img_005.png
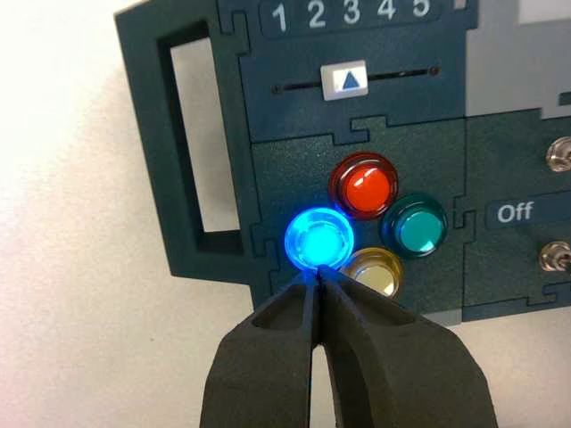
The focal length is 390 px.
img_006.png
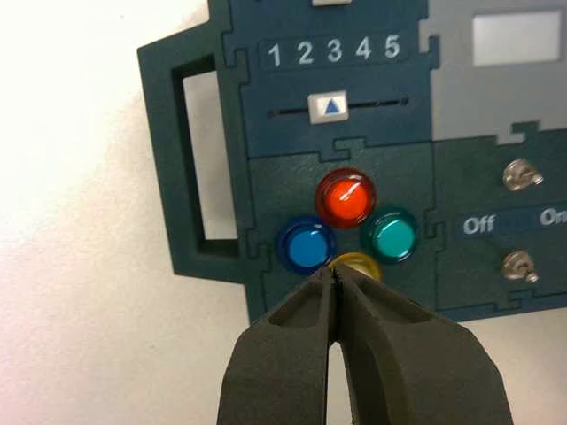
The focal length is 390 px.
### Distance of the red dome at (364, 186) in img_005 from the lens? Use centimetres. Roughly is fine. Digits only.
17

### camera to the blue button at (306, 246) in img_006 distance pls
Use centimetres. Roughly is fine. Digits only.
20

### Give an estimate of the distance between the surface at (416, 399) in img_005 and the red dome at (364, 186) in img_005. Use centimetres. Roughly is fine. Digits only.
11

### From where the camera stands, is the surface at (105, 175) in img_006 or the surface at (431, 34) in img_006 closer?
surface at (431, 34) in img_006

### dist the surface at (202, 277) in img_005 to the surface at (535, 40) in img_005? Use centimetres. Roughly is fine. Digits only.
19

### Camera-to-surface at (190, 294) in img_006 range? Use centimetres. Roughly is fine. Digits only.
30

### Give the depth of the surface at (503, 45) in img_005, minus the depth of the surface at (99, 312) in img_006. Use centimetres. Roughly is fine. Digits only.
-14

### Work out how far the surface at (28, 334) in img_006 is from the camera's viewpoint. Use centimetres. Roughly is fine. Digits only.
31

